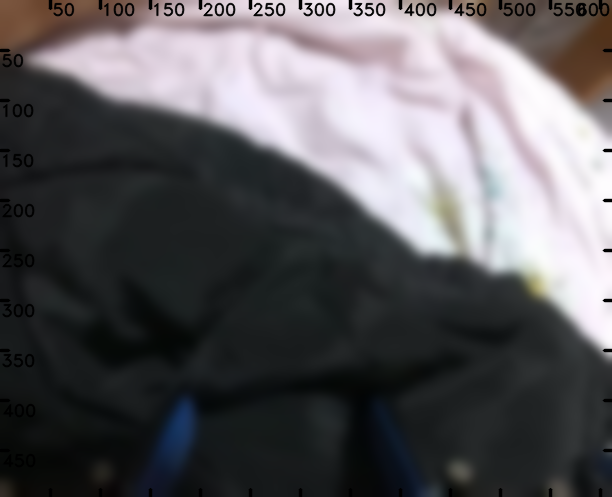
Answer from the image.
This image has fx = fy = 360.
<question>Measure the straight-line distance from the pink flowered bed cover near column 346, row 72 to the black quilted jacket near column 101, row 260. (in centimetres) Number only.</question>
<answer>33.4</answer>
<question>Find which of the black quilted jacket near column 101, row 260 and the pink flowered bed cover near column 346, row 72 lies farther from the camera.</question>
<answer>pink flowered bed cover</answer>
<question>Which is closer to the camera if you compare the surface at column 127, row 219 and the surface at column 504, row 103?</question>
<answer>surface at column 127, row 219</answer>
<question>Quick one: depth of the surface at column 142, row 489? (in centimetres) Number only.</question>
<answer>5.8</answer>
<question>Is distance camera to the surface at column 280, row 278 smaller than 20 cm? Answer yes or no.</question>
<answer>Yes</answer>
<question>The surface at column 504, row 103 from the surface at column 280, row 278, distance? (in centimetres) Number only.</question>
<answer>55.1</answer>
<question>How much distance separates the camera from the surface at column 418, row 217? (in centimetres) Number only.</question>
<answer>29.2</answer>
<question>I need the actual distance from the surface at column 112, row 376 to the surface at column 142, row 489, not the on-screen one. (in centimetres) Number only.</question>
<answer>5.4</answer>
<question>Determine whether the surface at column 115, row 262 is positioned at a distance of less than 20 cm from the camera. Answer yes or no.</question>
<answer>Yes</answer>
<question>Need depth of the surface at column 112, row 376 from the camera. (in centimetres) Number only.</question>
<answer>10.1</answer>
